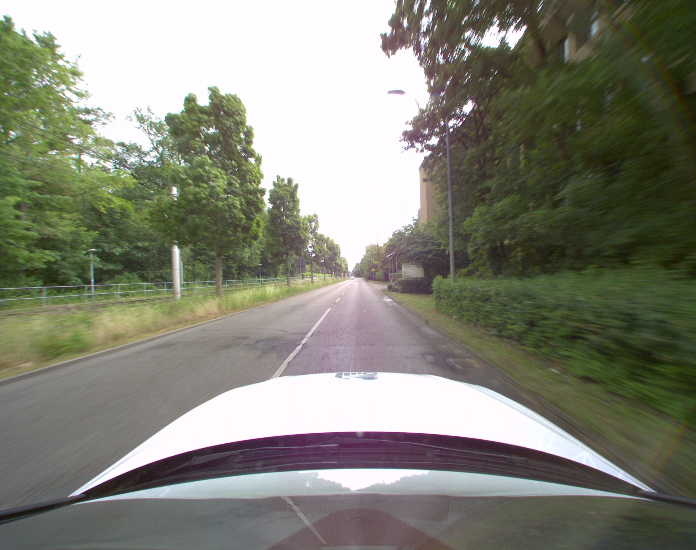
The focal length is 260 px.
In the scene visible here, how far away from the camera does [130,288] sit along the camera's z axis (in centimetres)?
2425

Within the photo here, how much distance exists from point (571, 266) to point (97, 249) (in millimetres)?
32692

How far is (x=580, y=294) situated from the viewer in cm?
362

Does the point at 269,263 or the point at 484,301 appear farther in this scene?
the point at 269,263

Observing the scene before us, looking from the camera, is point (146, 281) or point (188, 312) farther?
point (146, 281)

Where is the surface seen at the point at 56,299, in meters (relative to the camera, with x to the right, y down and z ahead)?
(-20.59, 1.75, 18.11)

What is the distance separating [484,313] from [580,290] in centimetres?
307

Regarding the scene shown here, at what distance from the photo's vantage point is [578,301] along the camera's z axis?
3.47m

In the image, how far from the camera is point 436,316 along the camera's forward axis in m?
8.71

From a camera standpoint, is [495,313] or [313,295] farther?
[313,295]

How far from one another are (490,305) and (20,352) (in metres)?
9.34

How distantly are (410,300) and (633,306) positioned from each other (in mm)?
11068

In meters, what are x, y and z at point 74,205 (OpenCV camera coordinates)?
(-24.80, -5.93, 23.19)

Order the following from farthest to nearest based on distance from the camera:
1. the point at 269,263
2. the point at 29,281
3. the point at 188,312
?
the point at 269,263
the point at 29,281
the point at 188,312

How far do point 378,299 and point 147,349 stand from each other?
12907 millimetres

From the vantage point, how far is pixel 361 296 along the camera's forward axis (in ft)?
65.4

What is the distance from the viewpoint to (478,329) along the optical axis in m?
6.44

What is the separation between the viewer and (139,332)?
22.7 feet

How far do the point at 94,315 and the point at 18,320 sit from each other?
59.3 inches

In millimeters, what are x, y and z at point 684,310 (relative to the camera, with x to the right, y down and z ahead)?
(2971, 324, 2337)

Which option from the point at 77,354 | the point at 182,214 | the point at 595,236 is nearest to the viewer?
the point at 595,236

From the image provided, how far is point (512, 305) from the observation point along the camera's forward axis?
16.9 feet

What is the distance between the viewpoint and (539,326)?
4419 millimetres
